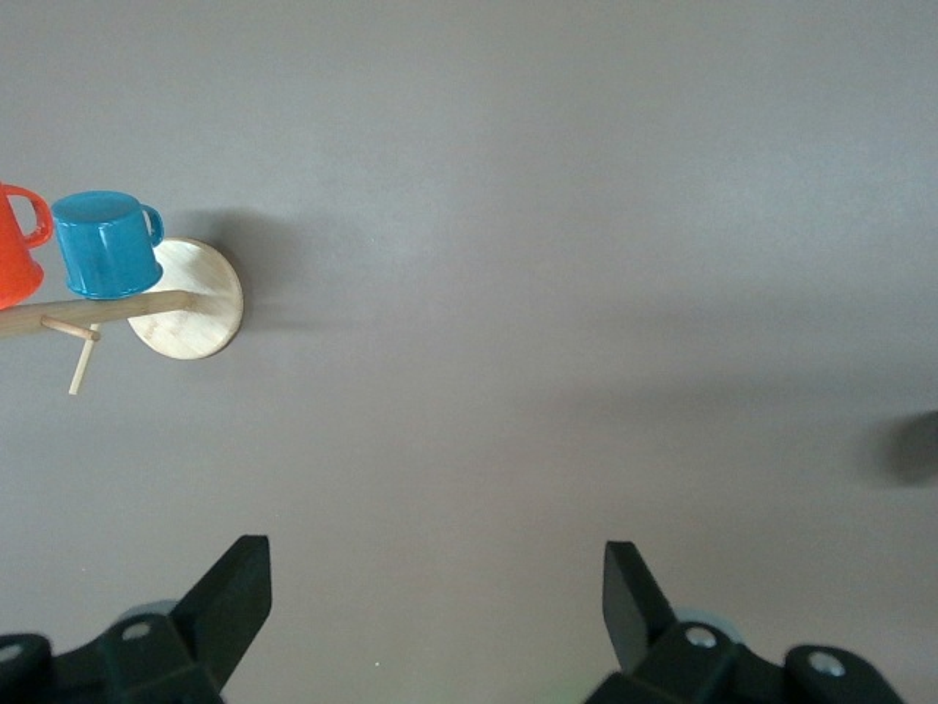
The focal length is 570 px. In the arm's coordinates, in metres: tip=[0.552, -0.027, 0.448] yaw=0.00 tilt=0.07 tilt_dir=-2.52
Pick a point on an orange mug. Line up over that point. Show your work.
Orange mug: pixel (16, 241)
Where the gripper would land: (487, 362)
Gap right in the picture ≈ -0.289 m
Gap up in the picture ≈ 0.116 m
Picture right, in the arm's axes = (cos(yaw), sin(yaw)) = (cos(0.00), sin(0.00)) = (1.000, 0.000)
Picture up, in the arm's axes = (-sin(yaw), cos(yaw)) = (0.000, 1.000)
Move = gap right × picture right + gap up × picture up = -0.289 × (1.000, 0.000) + 0.116 × (0.000, 1.000) = (-0.289, 0.116) m
Goal = tip + move = (0.552, -0.027) + (-0.289, 0.116) = (0.263, 0.089) m
Distance to move = √((-0.289)² + 0.116²) = 0.311 m
Lined up to begin with (within 0.02 m)? 0.311 ≥ 0.02, so no
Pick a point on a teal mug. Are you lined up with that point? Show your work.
Teal mug: pixel (110, 244)
Where the gripper would land: (487, 362)
Gap right in the picture ≈ -0.299 m
Gap up in the picture ≈ 0.121 m
Picture right, in the arm's axes = (cos(yaw), sin(yaw)) = (cos(0.00), sin(0.00)) = (1.000, 0.000)
Picture up, in the arm's axes = (-sin(yaw), cos(yaw)) = (0.000, 1.000)
Move = gap right × picture right + gap up × picture up = -0.299 × (1.000, 0.000) + 0.121 × (0.000, 1.000) = (-0.299, 0.121) m
Goal = tip + move = (0.552, -0.027) + (-0.299, 0.121) = (0.253, 0.094) m
Distance to move = √((-0.299)² + 0.121²) = 0.323 m
Lined up (within 0.02 m)? 0.323 ≥ 0.02, so no
